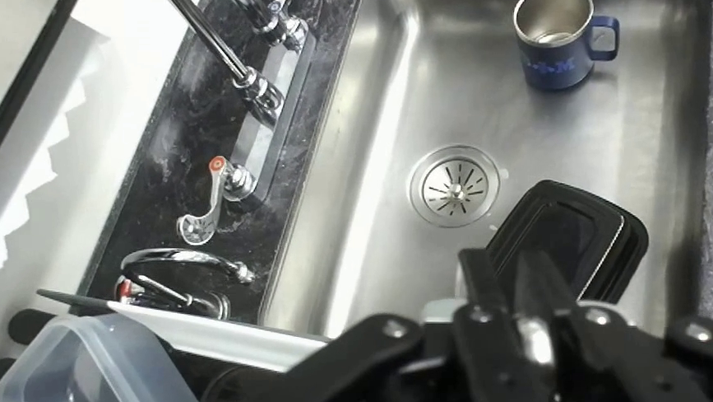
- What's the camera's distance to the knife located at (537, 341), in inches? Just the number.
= 5.0
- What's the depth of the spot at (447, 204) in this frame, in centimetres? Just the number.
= 77.7
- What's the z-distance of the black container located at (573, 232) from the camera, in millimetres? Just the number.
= 658
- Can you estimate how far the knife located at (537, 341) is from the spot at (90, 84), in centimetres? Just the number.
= 36.3
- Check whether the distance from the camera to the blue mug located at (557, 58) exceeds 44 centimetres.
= yes
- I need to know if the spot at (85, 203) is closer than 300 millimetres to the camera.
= no
